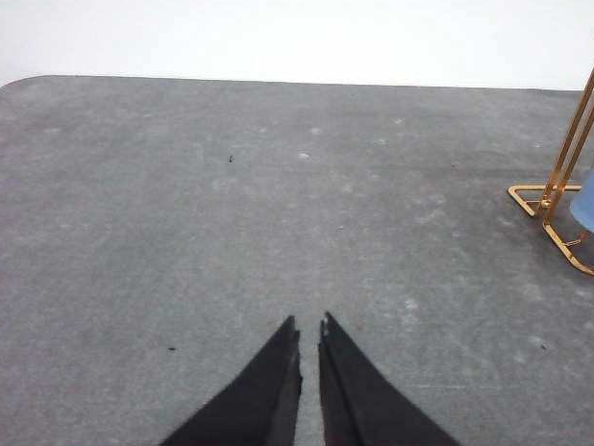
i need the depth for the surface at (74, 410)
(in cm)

22.1 cm

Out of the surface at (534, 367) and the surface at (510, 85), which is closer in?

The surface at (534, 367)

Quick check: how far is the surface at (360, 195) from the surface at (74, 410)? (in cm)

28.0 cm

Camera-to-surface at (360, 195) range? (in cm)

40.9 cm

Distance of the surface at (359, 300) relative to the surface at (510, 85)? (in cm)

57.7 cm

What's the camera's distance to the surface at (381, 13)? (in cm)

64.3 cm

